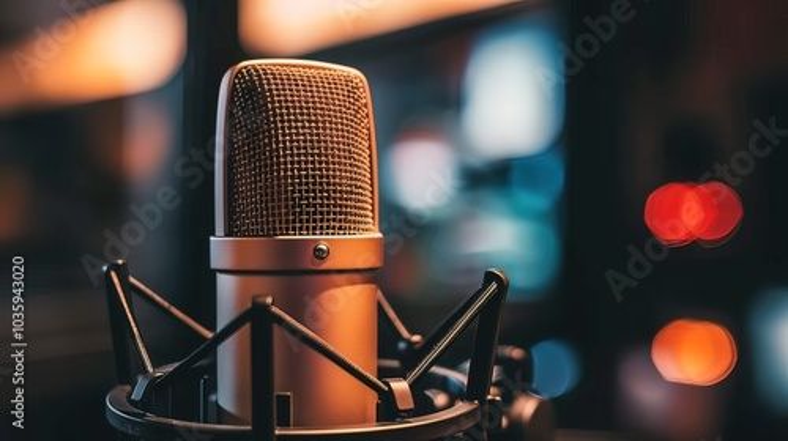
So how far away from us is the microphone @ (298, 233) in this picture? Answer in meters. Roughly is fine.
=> The microphone @ (298, 233) sits about 0.38 m away.
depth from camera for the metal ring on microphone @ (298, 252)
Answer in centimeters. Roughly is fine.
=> 38 cm from the camera.
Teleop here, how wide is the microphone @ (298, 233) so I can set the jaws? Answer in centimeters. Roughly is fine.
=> 5 cm
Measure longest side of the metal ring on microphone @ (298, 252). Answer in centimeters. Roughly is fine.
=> I make the metal ring on microphone @ (298, 252) about 5 cm.
